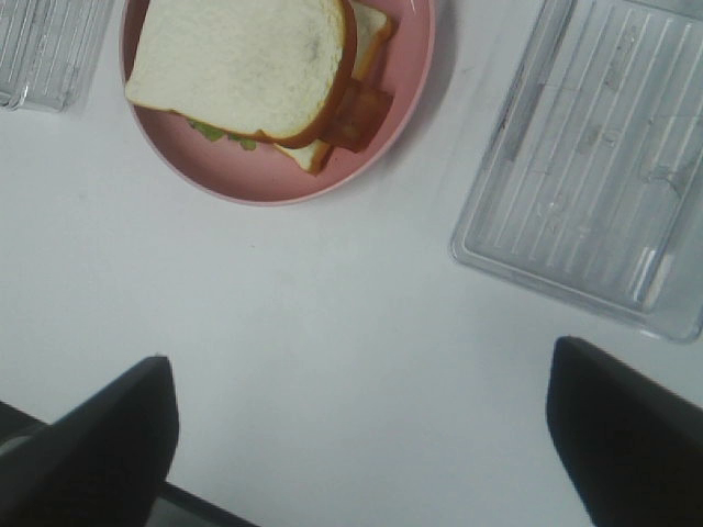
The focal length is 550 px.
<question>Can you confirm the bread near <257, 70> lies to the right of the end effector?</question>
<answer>no</answer>
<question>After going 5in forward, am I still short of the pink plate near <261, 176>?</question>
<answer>yes</answer>
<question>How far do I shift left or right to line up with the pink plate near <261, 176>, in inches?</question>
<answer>left: 2.1in</answer>
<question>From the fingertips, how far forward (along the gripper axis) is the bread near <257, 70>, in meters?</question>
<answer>0.231m</answer>
